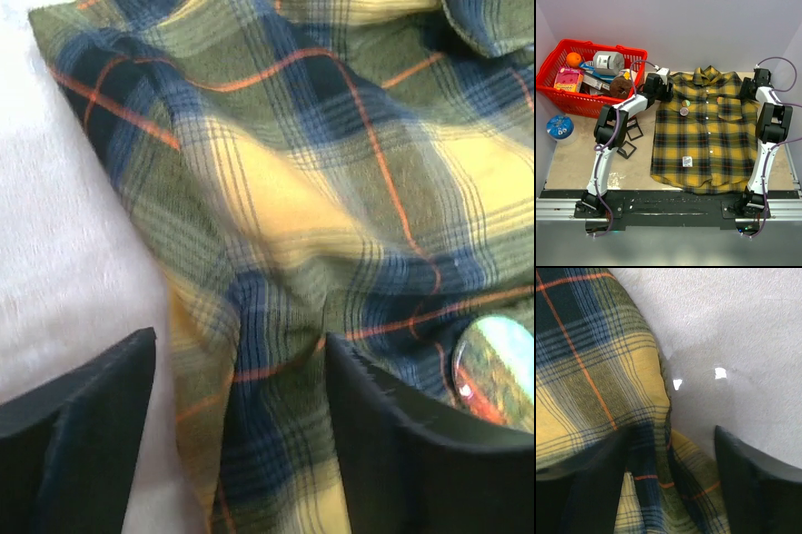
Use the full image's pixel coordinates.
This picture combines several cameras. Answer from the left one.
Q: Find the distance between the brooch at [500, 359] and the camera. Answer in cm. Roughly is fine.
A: 17 cm.
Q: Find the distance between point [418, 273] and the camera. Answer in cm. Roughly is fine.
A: 16 cm.
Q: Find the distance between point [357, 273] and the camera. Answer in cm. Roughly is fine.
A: 15 cm.
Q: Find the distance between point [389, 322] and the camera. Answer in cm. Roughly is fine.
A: 17 cm.
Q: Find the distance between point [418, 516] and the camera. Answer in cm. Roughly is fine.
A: 6 cm.
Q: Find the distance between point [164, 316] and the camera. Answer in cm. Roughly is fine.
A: 17 cm.
